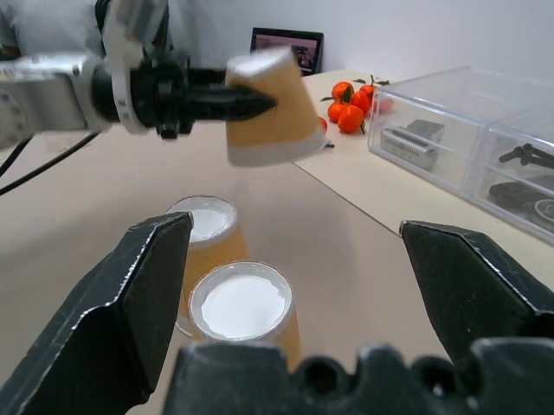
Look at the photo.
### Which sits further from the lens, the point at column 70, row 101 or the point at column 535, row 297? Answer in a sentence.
The point at column 70, row 101 is further.

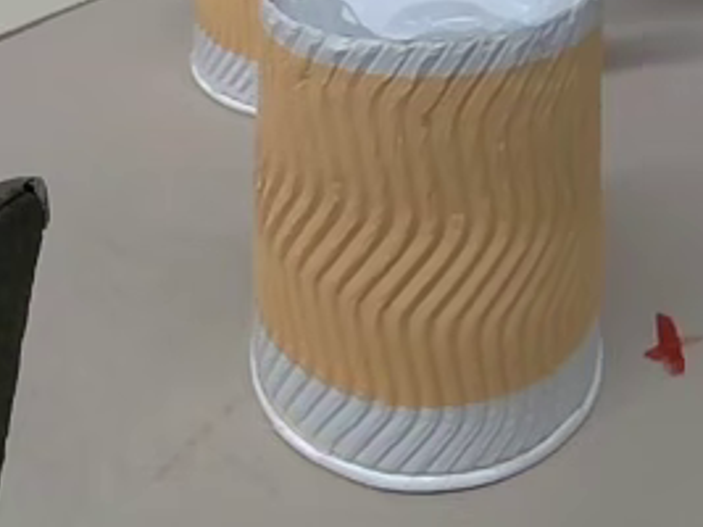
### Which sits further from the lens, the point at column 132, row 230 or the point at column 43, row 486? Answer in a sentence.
The point at column 132, row 230 is further.

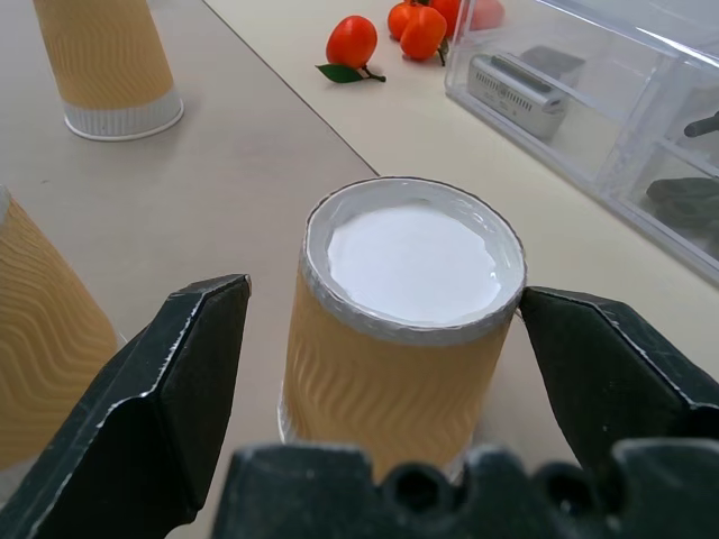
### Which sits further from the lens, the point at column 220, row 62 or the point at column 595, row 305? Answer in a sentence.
The point at column 220, row 62 is further.

